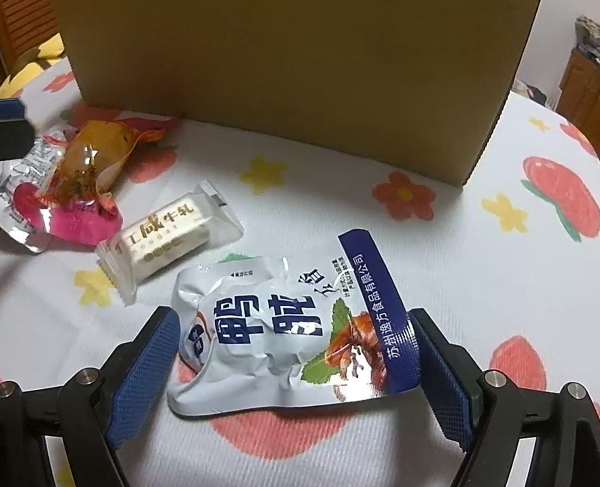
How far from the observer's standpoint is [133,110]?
20.5 cm

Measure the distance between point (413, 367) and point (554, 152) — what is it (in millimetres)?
235

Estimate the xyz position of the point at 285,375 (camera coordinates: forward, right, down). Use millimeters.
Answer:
(96, -4, 42)

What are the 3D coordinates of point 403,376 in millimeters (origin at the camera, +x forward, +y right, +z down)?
(94, 34, 44)

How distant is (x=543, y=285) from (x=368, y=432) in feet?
0.379

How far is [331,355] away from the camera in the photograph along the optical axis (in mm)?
100

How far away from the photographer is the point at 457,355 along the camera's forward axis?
0.276 feet

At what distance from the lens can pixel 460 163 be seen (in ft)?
0.503

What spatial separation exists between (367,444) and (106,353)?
0.105m

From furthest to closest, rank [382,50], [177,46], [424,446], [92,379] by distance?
1. [177,46]
2. [382,50]
3. [424,446]
4. [92,379]

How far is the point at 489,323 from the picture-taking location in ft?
0.393

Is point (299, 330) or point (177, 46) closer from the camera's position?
point (299, 330)

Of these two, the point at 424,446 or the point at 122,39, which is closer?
the point at 424,446

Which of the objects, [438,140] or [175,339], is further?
[438,140]

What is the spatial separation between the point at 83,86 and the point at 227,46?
155 mm

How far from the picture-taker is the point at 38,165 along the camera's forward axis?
13.3 cm

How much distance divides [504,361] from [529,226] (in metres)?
0.087

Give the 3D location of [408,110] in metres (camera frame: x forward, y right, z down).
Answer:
(0.140, 0.053, -0.064)

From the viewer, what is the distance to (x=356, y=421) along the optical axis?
0.099 metres

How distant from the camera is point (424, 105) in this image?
135 millimetres

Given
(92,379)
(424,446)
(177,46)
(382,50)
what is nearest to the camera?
(92,379)

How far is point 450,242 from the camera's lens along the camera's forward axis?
0.144 meters

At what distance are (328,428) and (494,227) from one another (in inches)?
5.16
